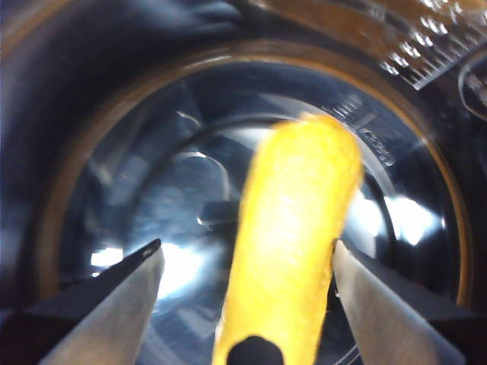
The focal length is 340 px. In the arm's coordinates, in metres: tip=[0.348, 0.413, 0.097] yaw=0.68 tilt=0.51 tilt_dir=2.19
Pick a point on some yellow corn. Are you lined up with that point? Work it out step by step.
Yellow corn: pixel (294, 252)
Going straight down, the gripper lands at: (249, 247)
Offset right in the picture ≈ 0.015 m
Offset up in the picture ≈ -0.001 m
Picture right, in the arm's axes = (cos(yaw), sin(yaw)) = (cos(0.68), sin(0.68)) = (0.778, 0.629)
Picture up, in the arm's axes = (-sin(yaw), cos(yaw)) = (-0.629, 0.778)
Move = offset right · picture right + offset up · picture up = 0.015 · (0.778, 0.629) + (-0.001) · (-0.629, 0.778) = (0.012, 0.009) m
Target = tip + move = (0.348, 0.413) + (0.012, 0.009) = (0.360, 0.422) m
Length of the move = √(0.012² + 0.009²) = 0.015 m
Lined up (within 0.02 m)? 0.015 < 0.02, so yes
